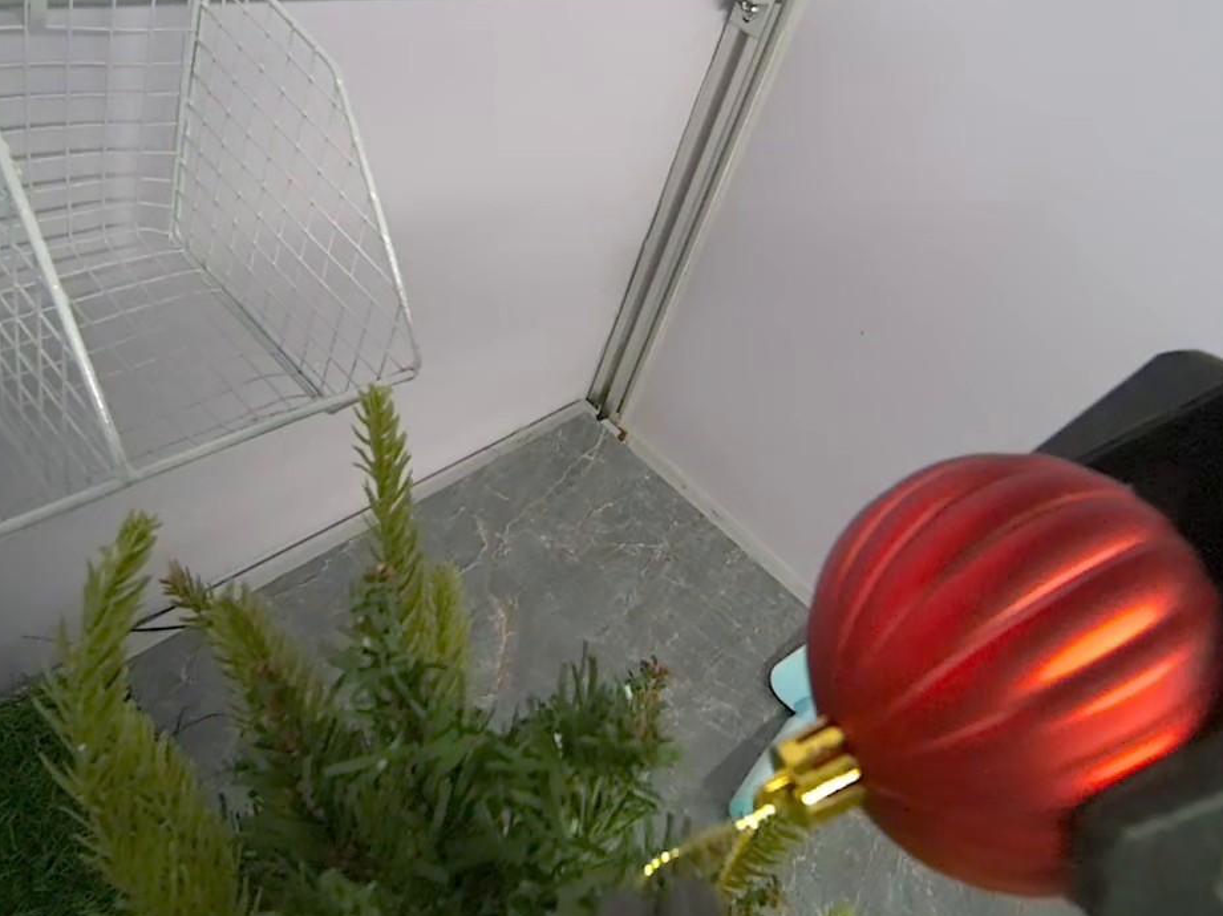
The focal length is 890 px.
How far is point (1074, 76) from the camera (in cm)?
57.0
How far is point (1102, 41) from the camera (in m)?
0.555
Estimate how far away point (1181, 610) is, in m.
0.106
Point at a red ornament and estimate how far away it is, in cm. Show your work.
Position in the image: (1019, 619)
Endpoints: (868, 811), (1135, 495)
Apparent span = sqrt((1135 - 868)**2 + (811 - 495)**2) = 414 px
Physical span ~ 5.1 cm
Distance from the camera = focal length * physical span / apparent span = 890 * 5.1 / 414 = 11.0 cm
